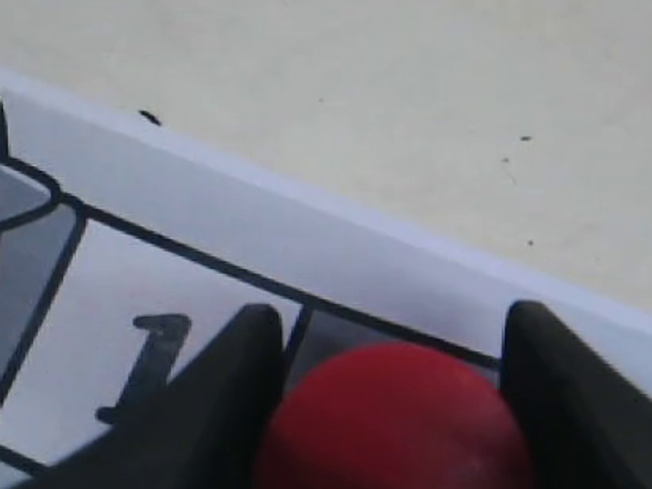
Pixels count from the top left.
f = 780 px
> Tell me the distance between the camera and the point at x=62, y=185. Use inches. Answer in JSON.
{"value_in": 6.2}
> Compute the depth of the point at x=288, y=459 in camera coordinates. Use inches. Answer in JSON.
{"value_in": 3.8}
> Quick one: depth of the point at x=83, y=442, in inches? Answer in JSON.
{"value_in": 5.9}
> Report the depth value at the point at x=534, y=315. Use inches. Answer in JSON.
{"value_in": 4.4}
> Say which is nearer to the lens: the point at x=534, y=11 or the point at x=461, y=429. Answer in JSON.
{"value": "point at x=461, y=429"}
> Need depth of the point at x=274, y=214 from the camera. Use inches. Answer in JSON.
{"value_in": 6.1}
